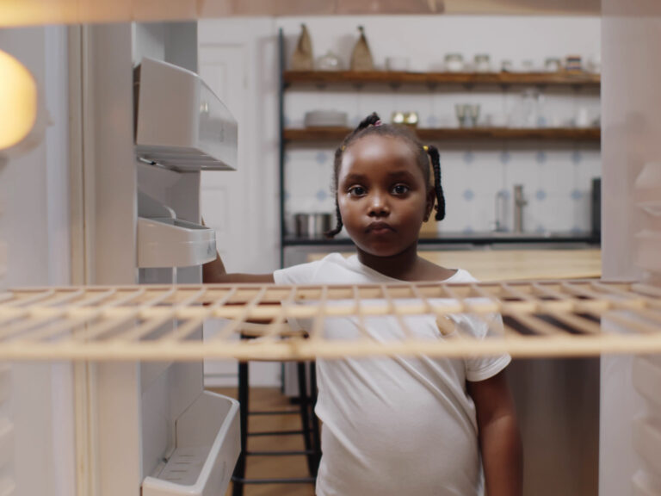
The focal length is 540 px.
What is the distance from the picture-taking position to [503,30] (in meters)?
3.33

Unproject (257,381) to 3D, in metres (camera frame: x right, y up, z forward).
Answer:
(-0.42, -0.78, 3.16)

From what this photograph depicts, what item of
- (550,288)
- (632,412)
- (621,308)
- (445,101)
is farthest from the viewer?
(445,101)

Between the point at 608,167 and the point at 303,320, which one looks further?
the point at 303,320

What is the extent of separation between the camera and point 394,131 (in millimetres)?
980

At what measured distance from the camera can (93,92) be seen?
0.70 meters

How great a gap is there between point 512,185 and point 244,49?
1811 mm

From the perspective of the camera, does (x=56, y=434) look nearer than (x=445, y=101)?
Yes

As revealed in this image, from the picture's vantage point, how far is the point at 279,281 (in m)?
1.08

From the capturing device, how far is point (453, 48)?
3.34 m

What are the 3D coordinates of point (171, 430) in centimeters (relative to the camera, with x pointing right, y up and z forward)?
(-29, -33, 100)

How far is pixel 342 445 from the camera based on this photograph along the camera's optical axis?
88 cm

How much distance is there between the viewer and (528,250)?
277cm

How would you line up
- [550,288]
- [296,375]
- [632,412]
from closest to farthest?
1. [550,288]
2. [632,412]
3. [296,375]

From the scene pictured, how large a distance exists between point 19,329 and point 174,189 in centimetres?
70

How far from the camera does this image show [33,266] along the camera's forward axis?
2.07 feet

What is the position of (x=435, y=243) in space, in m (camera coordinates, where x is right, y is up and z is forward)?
(0.55, 0.03, 2.87)

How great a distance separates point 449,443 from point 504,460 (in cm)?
9

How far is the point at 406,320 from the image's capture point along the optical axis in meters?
0.91

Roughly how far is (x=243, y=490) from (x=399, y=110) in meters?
2.36

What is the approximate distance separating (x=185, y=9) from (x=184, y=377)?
73 cm

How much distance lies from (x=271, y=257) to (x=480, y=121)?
1.50 meters

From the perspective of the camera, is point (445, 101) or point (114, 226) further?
point (445, 101)
